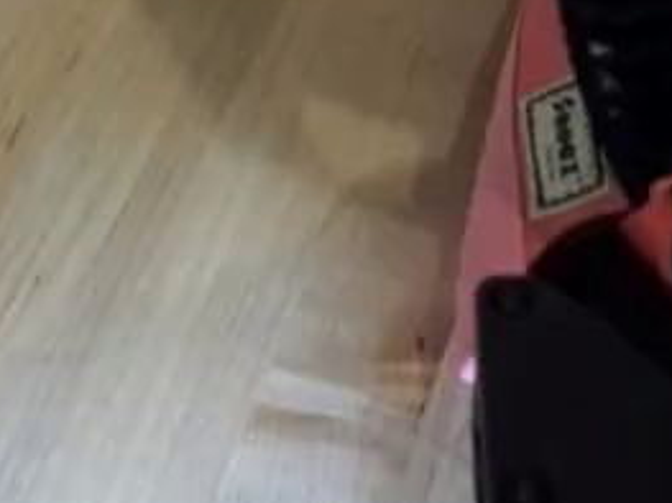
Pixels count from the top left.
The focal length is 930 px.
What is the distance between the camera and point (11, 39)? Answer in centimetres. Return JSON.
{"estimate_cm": 31.4}

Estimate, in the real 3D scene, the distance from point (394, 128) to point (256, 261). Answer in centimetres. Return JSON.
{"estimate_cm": 6.4}

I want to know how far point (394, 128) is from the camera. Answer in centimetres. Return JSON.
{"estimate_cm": 30.5}

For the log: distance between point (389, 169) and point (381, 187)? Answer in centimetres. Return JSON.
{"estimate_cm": 0.7}

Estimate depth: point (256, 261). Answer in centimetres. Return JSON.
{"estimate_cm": 28.6}

